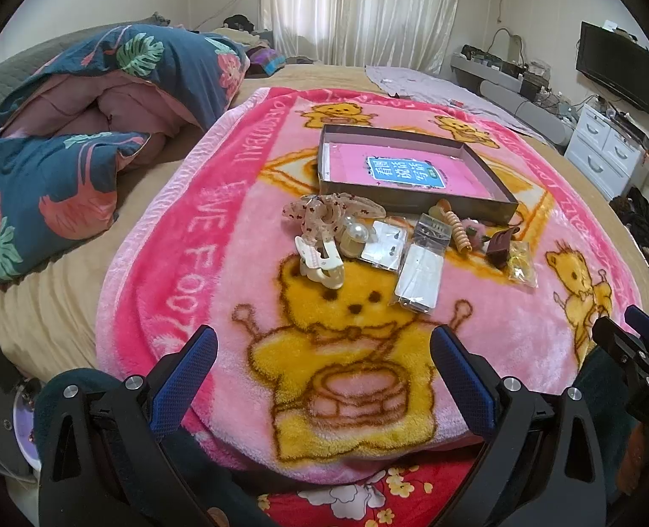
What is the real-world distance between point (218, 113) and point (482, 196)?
0.560 meters

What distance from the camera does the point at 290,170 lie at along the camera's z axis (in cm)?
39.8

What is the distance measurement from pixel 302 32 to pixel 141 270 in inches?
112.46

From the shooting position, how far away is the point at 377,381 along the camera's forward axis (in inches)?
7.73

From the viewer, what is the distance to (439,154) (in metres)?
0.472

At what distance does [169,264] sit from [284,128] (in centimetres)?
40.7

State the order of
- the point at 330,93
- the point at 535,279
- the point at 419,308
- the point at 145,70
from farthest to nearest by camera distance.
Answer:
the point at 330,93, the point at 145,70, the point at 535,279, the point at 419,308

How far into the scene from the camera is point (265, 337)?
0.210m

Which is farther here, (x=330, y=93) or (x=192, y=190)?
(x=330, y=93)

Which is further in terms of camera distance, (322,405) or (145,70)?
(145,70)

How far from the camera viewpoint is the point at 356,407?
0.187 m

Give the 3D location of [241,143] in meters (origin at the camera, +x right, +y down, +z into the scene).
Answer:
(-0.167, -0.241, 0.467)

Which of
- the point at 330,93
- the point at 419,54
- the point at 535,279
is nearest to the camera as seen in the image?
the point at 535,279

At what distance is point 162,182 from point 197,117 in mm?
160

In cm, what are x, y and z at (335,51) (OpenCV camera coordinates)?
(11.6, -215.7, 202.7)

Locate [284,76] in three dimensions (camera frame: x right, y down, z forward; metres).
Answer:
(-0.197, -0.931, 1.048)

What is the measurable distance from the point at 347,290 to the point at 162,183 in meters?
0.392

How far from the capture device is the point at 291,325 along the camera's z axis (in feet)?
0.708

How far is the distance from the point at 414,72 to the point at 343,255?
1.824 m

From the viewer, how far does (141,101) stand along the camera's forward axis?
0.363 m

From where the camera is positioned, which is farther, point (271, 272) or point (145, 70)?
point (145, 70)

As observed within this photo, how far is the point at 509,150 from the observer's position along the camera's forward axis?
0.563 metres

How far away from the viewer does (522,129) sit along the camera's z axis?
776mm
